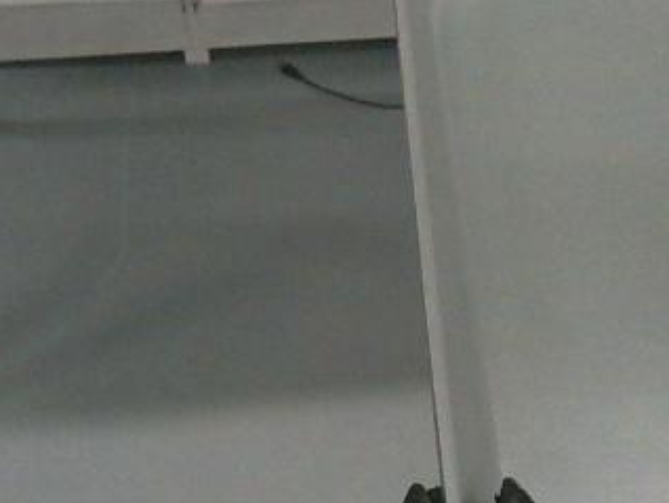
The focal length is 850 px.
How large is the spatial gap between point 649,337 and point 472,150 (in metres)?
0.045

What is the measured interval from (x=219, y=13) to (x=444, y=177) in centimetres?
133.0

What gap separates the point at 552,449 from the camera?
0.359 ft

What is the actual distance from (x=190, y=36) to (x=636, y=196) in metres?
1.367

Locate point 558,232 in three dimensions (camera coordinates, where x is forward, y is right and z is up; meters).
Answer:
(0.134, 0.036, 0.003)

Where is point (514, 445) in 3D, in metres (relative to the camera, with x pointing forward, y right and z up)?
(0.110, 0.024, -0.026)

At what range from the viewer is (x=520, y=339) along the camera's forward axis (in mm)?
121

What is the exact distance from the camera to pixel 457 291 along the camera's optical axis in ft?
0.401

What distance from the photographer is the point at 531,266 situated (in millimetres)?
130

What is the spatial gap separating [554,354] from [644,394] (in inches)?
0.54

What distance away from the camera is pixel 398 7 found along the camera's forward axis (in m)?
0.162

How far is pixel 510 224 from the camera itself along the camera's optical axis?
0.443ft

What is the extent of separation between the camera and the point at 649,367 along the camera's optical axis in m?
0.117

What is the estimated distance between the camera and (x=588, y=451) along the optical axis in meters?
0.109

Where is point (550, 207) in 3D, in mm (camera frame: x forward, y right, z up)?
(138, 35, 7)

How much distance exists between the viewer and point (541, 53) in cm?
16.2
